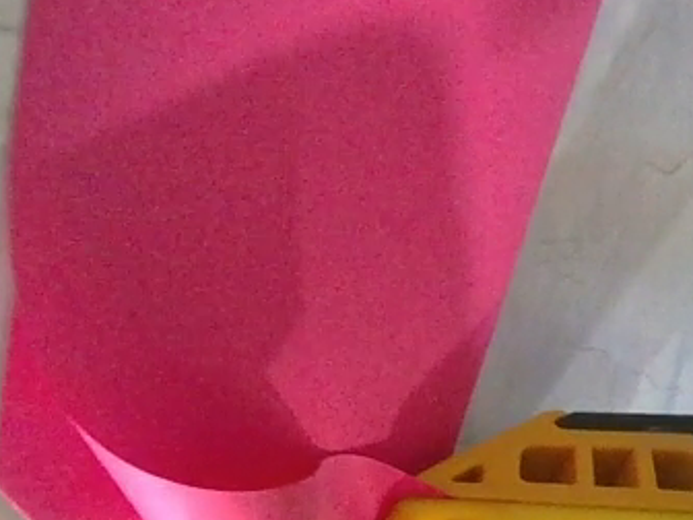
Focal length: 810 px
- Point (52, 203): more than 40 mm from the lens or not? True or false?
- True.
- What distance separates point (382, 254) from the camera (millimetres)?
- 133 mm.
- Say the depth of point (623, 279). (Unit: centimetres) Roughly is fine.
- 21 cm.
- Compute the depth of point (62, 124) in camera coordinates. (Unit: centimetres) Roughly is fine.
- 9 cm.
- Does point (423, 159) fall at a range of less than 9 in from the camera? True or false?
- True.
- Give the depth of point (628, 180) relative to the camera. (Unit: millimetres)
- 200 mm.
